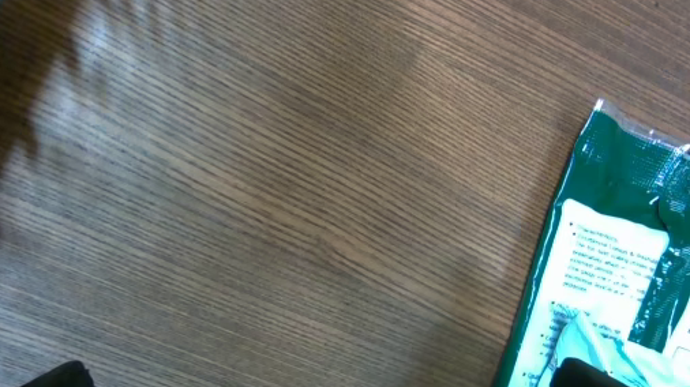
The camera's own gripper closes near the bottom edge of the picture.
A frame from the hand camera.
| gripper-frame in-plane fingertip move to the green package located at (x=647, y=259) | 0.149 m right and 0.030 m down. |
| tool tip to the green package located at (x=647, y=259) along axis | 0.105 m. |
